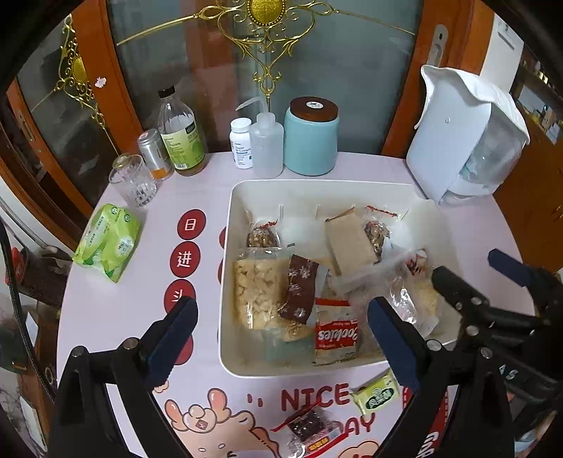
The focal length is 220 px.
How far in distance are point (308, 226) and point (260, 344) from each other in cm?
20.0

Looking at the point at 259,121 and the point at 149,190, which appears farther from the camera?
the point at 149,190

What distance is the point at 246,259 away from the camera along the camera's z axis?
0.852 ft

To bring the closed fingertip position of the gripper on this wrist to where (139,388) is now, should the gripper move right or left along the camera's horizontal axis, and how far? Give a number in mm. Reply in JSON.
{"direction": "left", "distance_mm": 44}

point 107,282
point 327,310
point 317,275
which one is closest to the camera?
point 327,310

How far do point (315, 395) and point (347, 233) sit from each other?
0.238 meters

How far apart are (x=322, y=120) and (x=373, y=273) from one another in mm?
254

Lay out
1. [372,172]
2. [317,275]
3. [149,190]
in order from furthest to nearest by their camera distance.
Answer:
[372,172]
[149,190]
[317,275]

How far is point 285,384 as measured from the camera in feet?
0.778

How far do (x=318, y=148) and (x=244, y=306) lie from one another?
291 mm

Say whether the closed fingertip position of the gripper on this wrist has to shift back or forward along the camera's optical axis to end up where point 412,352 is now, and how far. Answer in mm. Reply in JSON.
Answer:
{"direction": "back", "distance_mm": 68}

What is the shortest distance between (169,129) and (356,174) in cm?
38.8

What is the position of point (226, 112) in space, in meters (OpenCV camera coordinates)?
(-0.118, -0.279, 0.413)

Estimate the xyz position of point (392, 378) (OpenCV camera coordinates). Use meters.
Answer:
(0.154, 0.190, 0.221)

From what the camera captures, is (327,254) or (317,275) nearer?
(317,275)

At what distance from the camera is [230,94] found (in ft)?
1.225

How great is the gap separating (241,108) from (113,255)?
1.279 feet

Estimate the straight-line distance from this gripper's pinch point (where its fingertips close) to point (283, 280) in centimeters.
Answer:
11.9

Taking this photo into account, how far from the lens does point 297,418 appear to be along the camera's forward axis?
0.638 ft

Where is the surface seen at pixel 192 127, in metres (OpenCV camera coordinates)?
(-0.164, -0.208, 0.344)

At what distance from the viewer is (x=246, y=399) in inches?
8.86

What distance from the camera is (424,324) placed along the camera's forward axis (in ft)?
0.649

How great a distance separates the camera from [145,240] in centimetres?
34.4

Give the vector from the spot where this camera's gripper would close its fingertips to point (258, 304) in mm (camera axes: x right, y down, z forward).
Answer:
(-24, 40, 109)

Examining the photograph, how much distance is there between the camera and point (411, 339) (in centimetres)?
7.0

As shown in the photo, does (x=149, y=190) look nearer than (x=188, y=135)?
No

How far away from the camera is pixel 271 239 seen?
0.307 m
